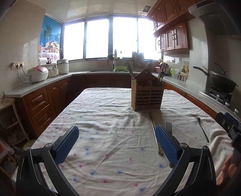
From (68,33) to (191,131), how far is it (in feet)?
9.66

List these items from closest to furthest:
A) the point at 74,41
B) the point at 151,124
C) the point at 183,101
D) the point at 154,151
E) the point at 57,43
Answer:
the point at 154,151
the point at 151,124
the point at 183,101
the point at 57,43
the point at 74,41

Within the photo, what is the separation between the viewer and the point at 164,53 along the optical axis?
73.41 inches

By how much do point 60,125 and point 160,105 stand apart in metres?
0.45

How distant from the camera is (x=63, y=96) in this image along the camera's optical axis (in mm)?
1291

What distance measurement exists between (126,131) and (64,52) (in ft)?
8.71

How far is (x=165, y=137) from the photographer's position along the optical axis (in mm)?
80

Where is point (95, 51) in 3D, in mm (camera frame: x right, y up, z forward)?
(-503, 1167, 2068)

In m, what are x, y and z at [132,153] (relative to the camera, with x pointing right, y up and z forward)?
(0.041, -0.137, 0.203)

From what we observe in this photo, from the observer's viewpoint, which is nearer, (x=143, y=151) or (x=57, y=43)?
(x=143, y=151)

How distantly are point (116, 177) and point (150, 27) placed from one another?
242.8 centimetres

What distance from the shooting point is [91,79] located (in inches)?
60.83

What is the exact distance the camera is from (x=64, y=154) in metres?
0.07

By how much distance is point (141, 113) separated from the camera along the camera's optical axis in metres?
0.39

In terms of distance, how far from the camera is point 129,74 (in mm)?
1499

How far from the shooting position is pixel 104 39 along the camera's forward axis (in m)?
1.94

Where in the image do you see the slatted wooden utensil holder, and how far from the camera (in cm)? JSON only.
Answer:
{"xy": [147, 96], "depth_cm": 39.4}

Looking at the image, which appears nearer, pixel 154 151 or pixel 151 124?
pixel 154 151
